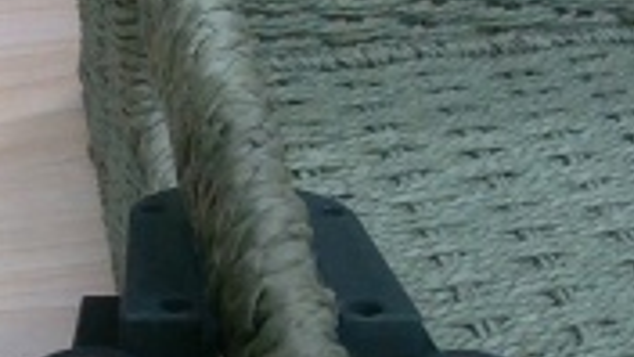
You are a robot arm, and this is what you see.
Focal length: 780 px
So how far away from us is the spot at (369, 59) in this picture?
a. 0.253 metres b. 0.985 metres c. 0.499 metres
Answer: a
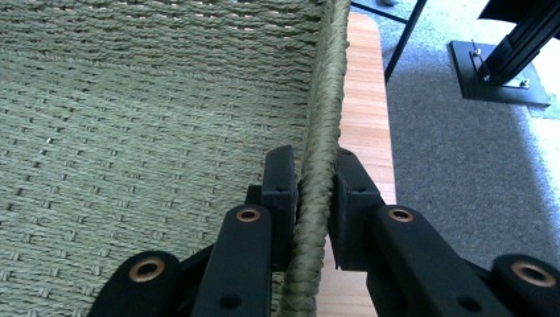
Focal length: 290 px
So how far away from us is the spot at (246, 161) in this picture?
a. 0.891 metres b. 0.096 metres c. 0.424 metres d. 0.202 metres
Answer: d
